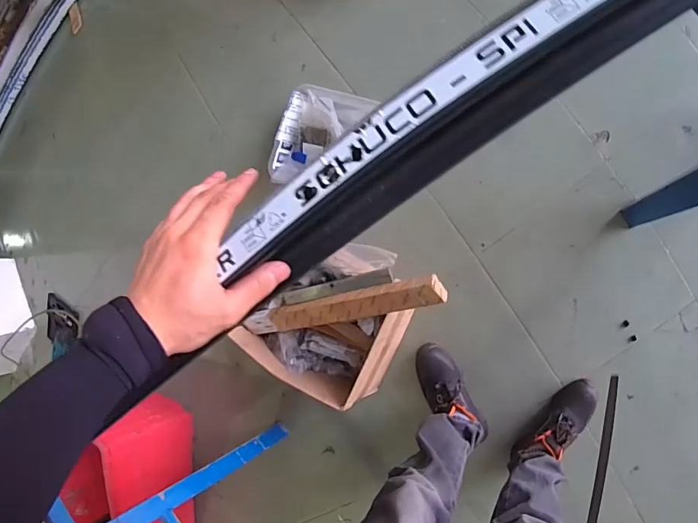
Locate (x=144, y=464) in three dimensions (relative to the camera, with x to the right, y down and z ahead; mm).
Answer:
(-655, 627, 1282)

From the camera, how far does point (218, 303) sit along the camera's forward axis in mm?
336

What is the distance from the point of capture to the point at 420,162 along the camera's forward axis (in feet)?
1.096

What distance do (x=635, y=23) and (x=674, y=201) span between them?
0.465m

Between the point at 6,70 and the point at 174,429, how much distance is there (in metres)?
2.373

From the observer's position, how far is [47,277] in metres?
1.953

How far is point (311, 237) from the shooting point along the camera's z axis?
37.9 centimetres

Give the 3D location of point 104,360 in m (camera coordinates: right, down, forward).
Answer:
(-0.177, 0.069, 0.301)

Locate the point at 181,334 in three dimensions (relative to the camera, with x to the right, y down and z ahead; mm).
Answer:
(-124, 53, 330)

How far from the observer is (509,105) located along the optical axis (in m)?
0.309

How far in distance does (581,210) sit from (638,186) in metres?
0.155

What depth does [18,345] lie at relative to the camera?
1963 mm

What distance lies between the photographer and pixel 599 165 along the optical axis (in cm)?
98.8

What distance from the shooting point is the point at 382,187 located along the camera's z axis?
0.357 meters

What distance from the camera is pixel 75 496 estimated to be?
164.9cm

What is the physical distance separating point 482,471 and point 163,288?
1.119 metres
